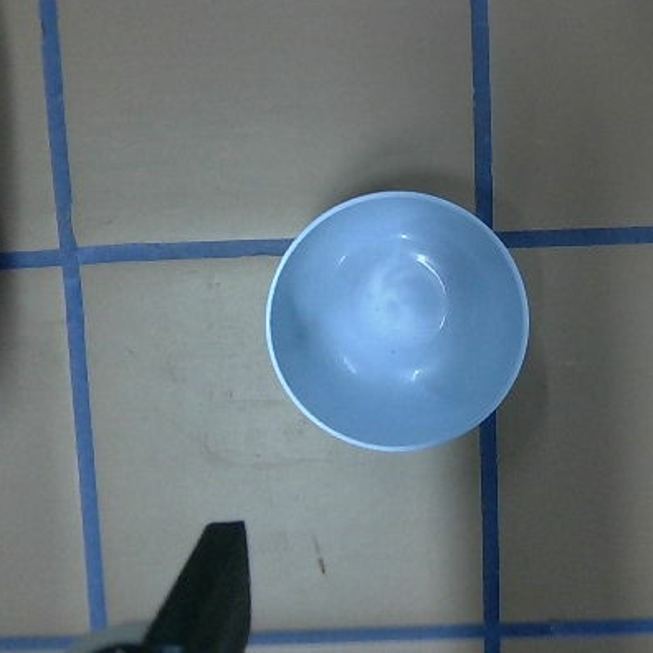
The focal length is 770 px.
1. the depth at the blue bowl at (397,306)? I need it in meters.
0.448
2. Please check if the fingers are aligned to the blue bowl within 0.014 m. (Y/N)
N
